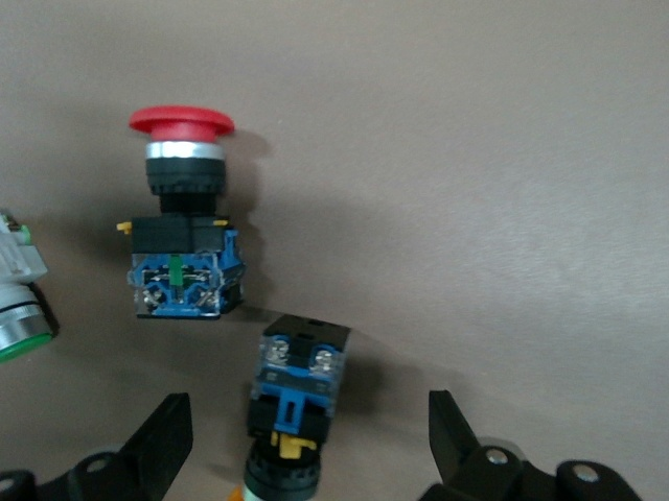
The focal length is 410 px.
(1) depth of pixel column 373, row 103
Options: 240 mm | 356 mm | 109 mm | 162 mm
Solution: 162 mm
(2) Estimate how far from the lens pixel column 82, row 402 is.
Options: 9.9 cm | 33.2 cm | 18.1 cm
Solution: 18.1 cm
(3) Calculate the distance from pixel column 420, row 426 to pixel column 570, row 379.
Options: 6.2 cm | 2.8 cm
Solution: 6.2 cm
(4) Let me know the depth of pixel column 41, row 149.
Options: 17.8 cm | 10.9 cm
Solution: 17.8 cm
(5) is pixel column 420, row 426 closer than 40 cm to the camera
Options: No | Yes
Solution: Yes
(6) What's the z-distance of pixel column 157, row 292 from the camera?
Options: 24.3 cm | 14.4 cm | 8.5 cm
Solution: 14.4 cm
